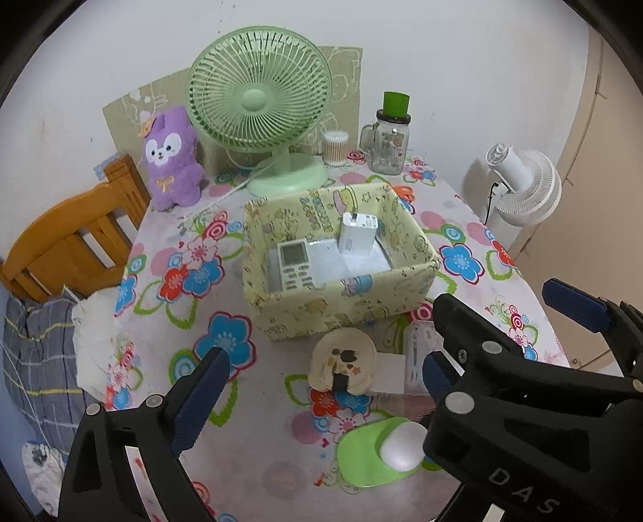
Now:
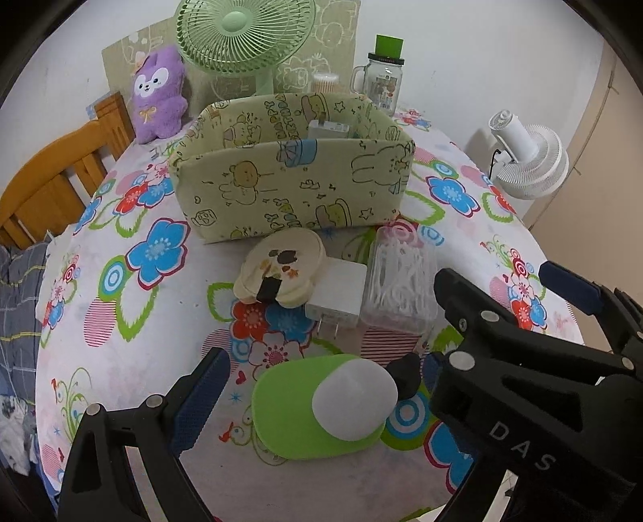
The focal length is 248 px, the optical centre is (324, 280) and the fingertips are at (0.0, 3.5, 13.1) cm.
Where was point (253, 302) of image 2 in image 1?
[326, 391]
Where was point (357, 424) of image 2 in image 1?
[409, 461]
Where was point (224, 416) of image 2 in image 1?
[316, 469]
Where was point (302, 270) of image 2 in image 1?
[363, 367]
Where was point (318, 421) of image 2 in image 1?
[382, 462]
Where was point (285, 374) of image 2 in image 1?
[356, 436]
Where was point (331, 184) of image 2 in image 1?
[378, 300]
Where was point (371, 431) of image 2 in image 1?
[417, 463]
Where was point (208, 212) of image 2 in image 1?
[280, 326]
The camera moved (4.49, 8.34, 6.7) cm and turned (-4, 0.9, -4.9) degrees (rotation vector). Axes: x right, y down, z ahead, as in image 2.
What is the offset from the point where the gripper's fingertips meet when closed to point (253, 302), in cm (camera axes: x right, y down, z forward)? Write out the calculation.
In image 1: (326, 391)
Lens distortion: too large to triangulate
Depth ~ 18.9 cm
Right of the camera ~ -5.6 cm
Down from the camera ~ 1.7 cm
From the fingertips = (right, down, depth) - fingertips = (-5.6, 1.7, 18.9) - (0.0, 3.5, 13.1) = (-5.6, -1.8, 5.8) cm
Would closing now pinch that exact spot? no
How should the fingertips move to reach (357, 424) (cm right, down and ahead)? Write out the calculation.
In image 1: (409, 461)
Lens distortion: too large to triangulate
Depth ~ 12.8 cm
Right of the camera ~ 1.9 cm
Down from the camera ~ 8.5 cm
From the fingertips = (right, down, depth) - fingertips = (1.9, 8.5, 12.8) - (0.0, 3.5, 13.1) = (1.9, 5.0, -0.3) cm
Would closing now pinch that exact spot? no
